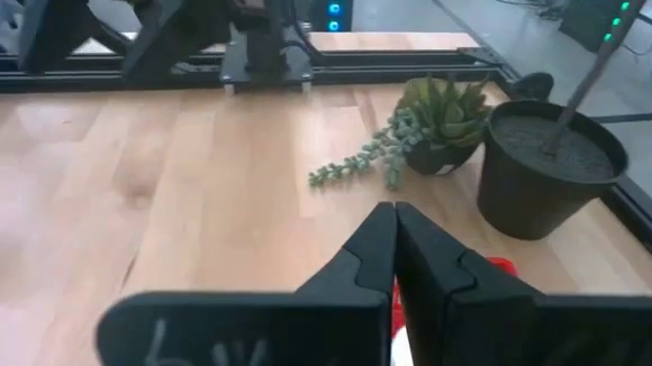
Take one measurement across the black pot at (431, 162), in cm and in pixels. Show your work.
Actual size ≈ 6.6 cm
Opposite edges: (405, 156), (466, 159)
Apparent size = √((466 − 405)² + (159 − 156)²) = 61 px
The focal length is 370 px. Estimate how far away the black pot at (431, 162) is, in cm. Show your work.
Distance = focal length × actual size / apparent size = 370 × 6.6 / 61 = 40.0 cm
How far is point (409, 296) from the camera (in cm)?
8.6
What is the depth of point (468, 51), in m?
0.629
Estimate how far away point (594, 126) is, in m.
0.348
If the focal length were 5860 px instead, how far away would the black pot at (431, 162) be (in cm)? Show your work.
Distance = focal length × actual size / apparent size = 5860 × 6.6 / 61 = 634.0 cm
